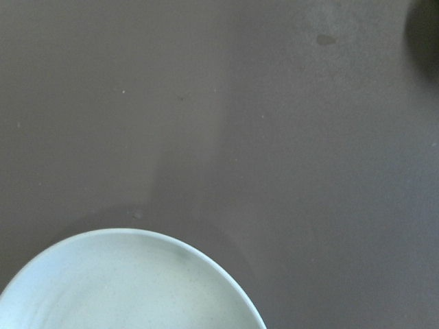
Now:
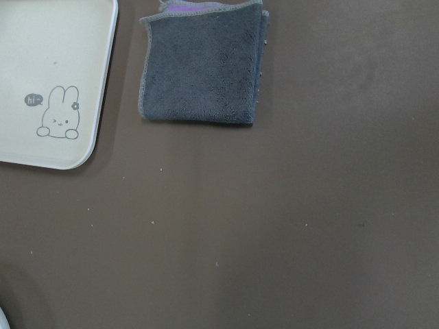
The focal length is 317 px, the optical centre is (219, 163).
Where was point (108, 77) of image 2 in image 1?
out of view
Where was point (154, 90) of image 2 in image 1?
out of view
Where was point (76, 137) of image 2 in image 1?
out of view
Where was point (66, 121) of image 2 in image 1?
out of view
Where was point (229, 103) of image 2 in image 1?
out of view
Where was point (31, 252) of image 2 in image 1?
out of view
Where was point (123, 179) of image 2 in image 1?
out of view
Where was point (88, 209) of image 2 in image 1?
out of view
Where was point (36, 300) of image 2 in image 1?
out of view
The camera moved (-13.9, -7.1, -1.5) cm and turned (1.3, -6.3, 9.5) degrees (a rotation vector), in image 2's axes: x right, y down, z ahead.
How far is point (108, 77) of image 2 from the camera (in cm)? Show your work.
Match in image 1: out of view, so can't triangulate
Estimated depth ≈ 36.6 cm
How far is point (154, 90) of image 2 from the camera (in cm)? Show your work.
Match in image 1: out of view, so can't triangulate
Estimated depth ≈ 33.4 cm
